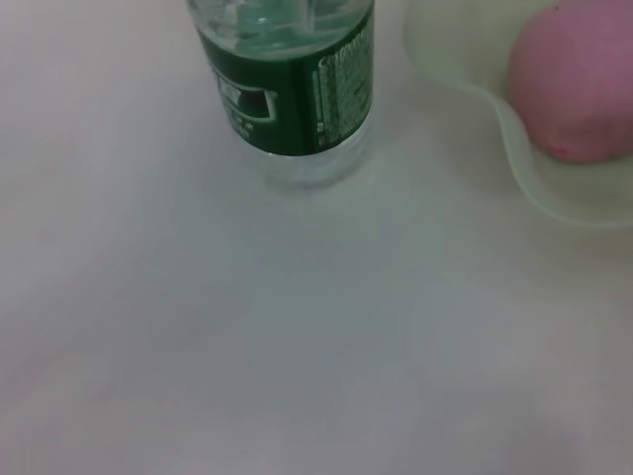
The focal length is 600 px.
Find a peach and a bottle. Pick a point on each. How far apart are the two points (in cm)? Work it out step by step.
Peach: at (584, 89), depth ≈ 21.8 cm
Bottle: at (292, 89), depth ≈ 19.6 cm
Difference in the image plane ≈ 10.4 cm
Depth difference = 21.8 − 19.6 = 2.2 cm
Straight-line distance = √(difference in the image plane² + depth difference²) = √(10.4² + 2.2²) = 10.6 cm
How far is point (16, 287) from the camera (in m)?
0.25
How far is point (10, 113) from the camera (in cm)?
28.4
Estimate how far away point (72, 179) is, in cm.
26.7
